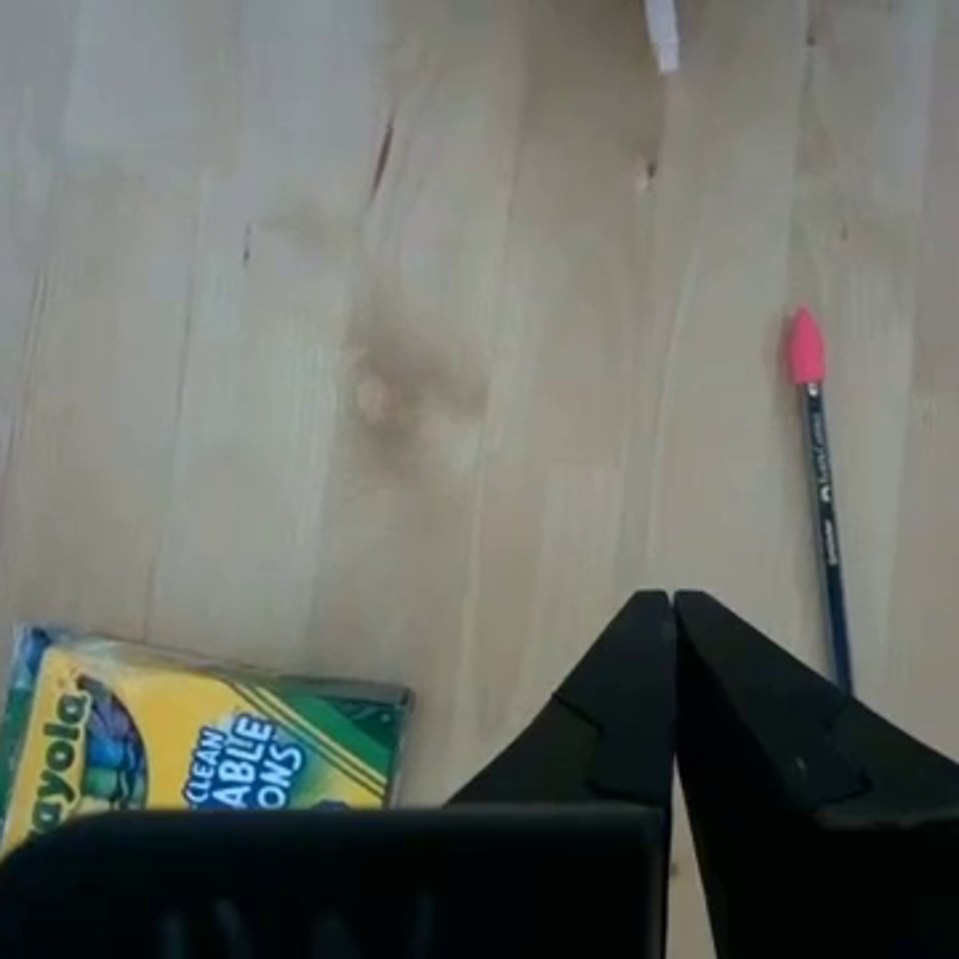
If the red-tipped pencil at (819, 494) were removed, would the number of items to the left of the gripper, from the camera's view, go down? Format: JSON

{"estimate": "no"}

To centre the red-tipped pencil at (819, 494) in the photo, should the red-tipped pencil at (819, 494) be slid right or left, as seen from the camera? Format: JSON

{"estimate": "left"}

